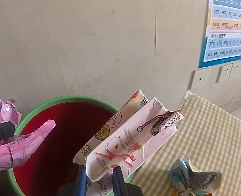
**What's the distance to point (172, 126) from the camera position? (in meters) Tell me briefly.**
From the lens, point (172, 126) is about 0.132 meters away.

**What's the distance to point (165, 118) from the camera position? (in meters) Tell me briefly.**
From the lens, point (165, 118) is about 0.133 meters away.

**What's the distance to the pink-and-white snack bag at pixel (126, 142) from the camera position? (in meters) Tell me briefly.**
From the lens, the pink-and-white snack bag at pixel (126, 142) is about 0.133 meters away.

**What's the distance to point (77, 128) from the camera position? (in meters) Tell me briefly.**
From the lens, point (77, 128) is about 0.409 meters away.

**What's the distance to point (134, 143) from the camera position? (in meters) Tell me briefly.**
From the lens, point (134, 143) is about 0.131 meters away.

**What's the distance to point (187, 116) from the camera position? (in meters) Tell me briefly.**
From the lens, point (187, 116) is about 0.346 meters away.

